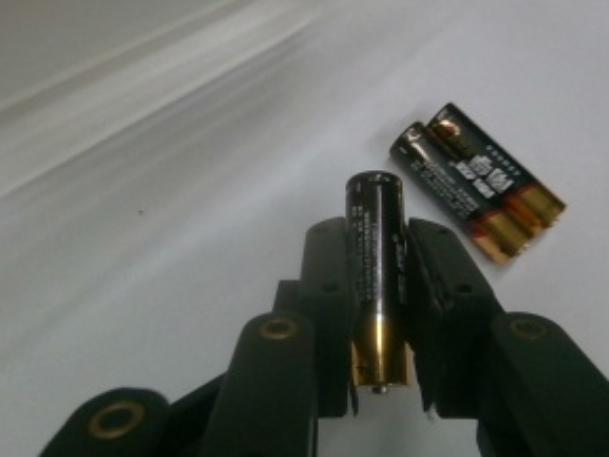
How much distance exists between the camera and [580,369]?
6.0 cm

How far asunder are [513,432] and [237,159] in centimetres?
10.1

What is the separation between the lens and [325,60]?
156mm

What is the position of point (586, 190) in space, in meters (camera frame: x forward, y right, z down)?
(0.154, 0.099, -0.013)

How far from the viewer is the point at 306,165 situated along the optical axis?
139 millimetres

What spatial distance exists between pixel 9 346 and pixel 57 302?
0.01 m

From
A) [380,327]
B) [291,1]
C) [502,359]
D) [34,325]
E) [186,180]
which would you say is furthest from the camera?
[291,1]

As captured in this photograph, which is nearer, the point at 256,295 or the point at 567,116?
the point at 256,295

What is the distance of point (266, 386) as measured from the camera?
0.196ft

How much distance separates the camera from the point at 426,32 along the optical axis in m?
0.17

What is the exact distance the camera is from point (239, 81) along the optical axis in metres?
0.15

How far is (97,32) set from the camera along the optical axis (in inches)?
5.68

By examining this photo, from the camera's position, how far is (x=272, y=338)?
69mm

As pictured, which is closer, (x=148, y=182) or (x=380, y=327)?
(x=380, y=327)

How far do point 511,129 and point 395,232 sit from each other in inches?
3.59

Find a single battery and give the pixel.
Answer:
(376, 262)

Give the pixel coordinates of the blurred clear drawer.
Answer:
(43, 49)

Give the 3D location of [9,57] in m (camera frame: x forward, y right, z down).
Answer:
(0.136, -0.084, -0.049)
